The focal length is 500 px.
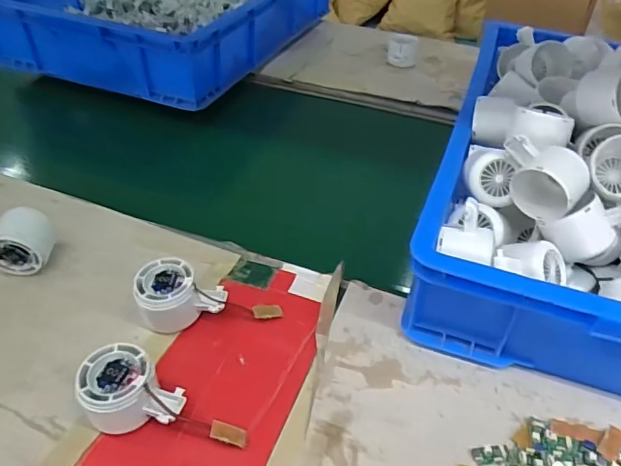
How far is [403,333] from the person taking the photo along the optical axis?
1.632ft

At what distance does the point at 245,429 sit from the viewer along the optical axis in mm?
432

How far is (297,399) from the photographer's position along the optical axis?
17.91 inches

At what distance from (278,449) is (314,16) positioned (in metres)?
0.916

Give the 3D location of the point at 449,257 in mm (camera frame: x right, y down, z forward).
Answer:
(120, 21, 428)

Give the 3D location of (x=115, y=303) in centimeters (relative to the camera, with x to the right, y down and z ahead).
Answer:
(-20.4, 7.3, 54.6)

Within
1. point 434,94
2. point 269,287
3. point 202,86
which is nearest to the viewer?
point 269,287

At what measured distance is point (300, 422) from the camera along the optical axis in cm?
43.9

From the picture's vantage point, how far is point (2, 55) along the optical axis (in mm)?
864

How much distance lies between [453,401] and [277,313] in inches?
7.42

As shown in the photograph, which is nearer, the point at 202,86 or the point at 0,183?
the point at 0,183

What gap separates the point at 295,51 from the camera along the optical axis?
0.990 metres

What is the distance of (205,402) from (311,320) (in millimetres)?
126

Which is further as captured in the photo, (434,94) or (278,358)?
(434,94)

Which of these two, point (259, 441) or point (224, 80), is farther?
point (224, 80)

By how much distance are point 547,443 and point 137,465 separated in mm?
333

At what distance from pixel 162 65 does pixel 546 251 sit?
587 millimetres

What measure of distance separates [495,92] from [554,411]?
380mm

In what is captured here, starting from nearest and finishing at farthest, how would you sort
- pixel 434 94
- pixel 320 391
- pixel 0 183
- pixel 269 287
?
pixel 320 391 < pixel 269 287 < pixel 0 183 < pixel 434 94

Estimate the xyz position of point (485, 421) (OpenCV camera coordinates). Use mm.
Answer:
(153, 164, 436)

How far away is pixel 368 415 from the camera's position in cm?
43.9

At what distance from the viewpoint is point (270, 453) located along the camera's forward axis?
0.421 m

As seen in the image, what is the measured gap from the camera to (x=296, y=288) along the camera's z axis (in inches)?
21.48
